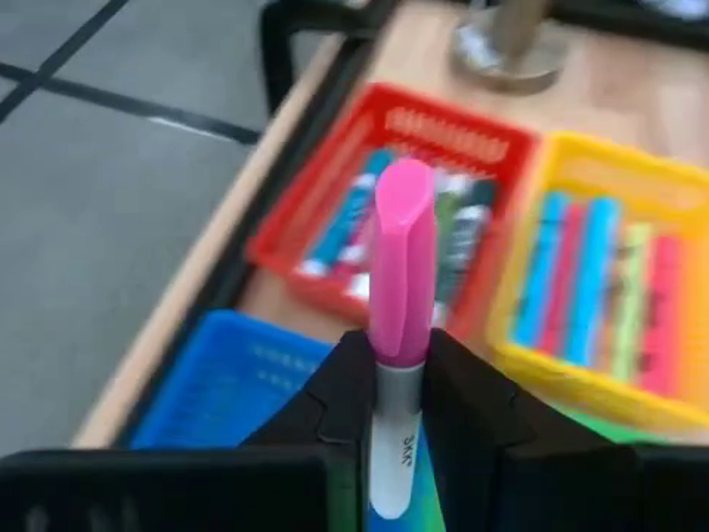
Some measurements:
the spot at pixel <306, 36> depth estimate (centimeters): 41.1
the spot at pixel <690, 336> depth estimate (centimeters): 25.3
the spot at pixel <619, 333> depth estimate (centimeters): 26.0
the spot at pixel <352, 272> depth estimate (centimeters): 27.7
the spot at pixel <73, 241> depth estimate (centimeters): 130.9
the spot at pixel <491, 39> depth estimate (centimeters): 39.6
